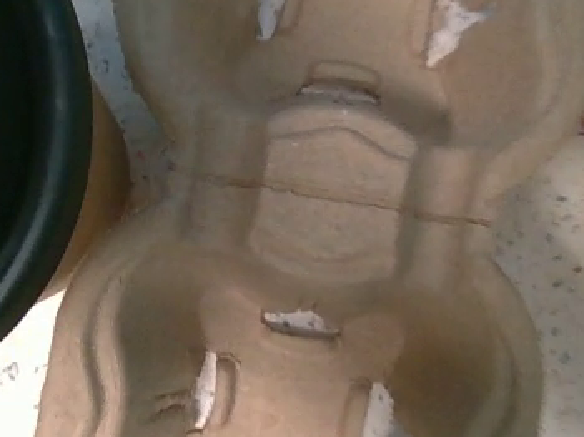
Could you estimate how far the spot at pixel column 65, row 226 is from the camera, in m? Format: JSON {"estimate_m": 0.090}
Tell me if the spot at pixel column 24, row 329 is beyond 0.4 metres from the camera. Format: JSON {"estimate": false}
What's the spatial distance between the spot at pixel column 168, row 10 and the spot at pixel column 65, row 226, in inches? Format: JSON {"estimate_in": 2.7}
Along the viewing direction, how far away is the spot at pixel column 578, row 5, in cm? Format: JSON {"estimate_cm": 14.3}
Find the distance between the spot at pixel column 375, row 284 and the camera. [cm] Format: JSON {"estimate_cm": 14.0}
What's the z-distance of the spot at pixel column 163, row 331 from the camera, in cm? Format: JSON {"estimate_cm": 15.3}
